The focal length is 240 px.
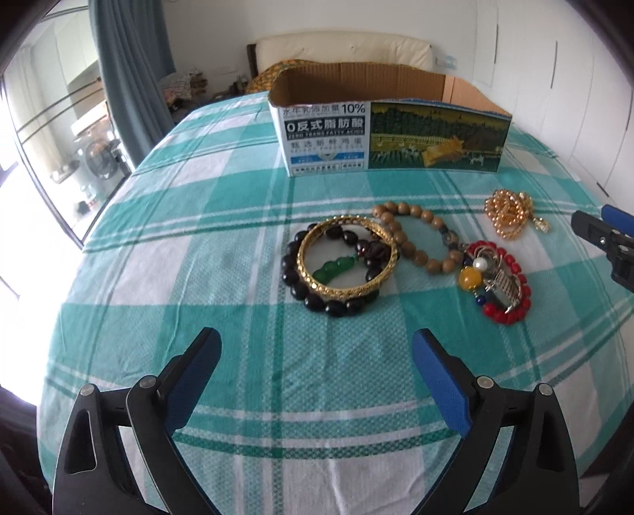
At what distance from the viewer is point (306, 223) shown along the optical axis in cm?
20.6

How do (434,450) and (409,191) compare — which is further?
(409,191)

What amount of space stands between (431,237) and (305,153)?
0.478 ft

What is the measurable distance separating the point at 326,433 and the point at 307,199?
0.192 m

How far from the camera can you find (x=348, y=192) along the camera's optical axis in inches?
8.99

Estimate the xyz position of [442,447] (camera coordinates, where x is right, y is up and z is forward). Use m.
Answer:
(0.070, -0.102, 0.092)

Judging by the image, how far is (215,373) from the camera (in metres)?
0.131

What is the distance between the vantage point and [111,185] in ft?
4.488

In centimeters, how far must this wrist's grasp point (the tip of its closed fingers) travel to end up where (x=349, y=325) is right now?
2.7

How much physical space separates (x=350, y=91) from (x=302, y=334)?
1.258ft

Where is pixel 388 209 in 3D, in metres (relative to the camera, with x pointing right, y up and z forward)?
(0.063, 0.045, 0.199)

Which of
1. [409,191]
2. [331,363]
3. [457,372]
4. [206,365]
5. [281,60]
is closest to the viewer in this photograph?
[457,372]

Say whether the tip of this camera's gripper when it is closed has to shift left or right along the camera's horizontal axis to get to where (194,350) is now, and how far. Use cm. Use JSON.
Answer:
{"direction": "left", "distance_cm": 4.9}

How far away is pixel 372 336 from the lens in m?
0.140

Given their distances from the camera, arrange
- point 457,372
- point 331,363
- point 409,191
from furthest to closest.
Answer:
point 409,191 → point 331,363 → point 457,372

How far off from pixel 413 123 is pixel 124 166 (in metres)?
1.998

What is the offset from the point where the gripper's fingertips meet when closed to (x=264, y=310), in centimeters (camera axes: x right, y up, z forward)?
(-3.3, 0.3, 2.7)

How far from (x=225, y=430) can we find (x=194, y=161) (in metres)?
0.342

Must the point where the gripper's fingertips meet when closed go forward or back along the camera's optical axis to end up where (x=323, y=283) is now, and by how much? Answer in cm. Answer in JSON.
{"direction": "forward", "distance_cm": 3.4}

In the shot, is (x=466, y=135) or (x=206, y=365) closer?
(x=206, y=365)

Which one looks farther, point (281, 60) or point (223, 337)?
point (281, 60)

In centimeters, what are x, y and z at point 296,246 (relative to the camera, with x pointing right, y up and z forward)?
(-1.3, 1.1, 17.5)

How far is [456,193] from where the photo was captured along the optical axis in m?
0.220

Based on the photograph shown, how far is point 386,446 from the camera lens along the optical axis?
0.325ft

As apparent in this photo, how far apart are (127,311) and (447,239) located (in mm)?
272

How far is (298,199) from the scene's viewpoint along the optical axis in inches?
8.97

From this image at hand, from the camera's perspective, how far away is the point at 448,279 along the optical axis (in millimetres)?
160
